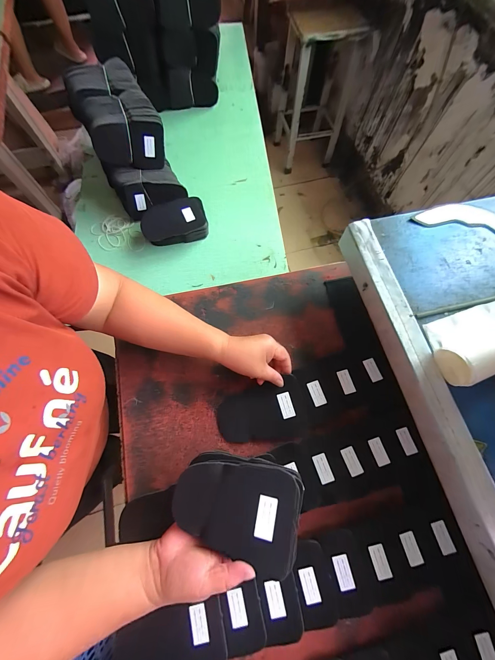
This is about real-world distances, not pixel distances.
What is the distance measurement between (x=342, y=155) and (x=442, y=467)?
6.106 feet

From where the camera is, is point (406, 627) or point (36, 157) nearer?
point (406, 627)

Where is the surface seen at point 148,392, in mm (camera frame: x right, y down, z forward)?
(-174, 111, 462)

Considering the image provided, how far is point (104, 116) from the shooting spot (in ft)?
1.732

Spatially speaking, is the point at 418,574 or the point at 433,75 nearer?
the point at 418,574

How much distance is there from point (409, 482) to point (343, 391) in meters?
0.163

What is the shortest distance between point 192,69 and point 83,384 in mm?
895

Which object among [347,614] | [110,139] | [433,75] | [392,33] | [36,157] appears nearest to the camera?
[347,614]

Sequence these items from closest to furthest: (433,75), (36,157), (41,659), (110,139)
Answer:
(41,659)
(110,139)
(433,75)
(36,157)

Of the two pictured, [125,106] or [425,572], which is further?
[125,106]

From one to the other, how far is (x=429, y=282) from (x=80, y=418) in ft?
1.635

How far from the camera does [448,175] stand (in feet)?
3.614

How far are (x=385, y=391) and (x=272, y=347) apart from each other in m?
0.222

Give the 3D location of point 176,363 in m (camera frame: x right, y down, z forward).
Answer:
(-0.132, 0.063, 0.486)

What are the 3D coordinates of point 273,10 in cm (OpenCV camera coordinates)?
(17.5, -211.3, 173.0)

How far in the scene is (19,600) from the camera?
268 mm

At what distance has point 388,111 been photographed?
128.4 cm

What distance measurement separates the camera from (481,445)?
0.321 m

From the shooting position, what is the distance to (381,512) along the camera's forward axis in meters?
0.392

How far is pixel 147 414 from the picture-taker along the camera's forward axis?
447 millimetres

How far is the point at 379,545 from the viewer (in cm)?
37.6

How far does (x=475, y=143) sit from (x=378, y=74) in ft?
2.244

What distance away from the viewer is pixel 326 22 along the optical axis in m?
1.177
